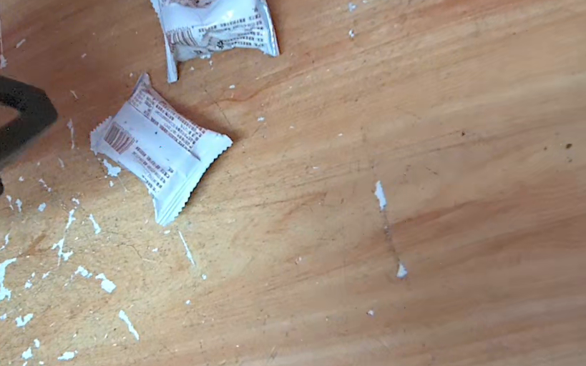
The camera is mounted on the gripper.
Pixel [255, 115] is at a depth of 0.260 m.
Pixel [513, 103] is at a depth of 0.221 m.
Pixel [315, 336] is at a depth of 0.222 m.
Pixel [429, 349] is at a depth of 0.207 m.
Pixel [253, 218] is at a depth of 0.246 m.
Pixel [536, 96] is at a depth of 0.218 m.
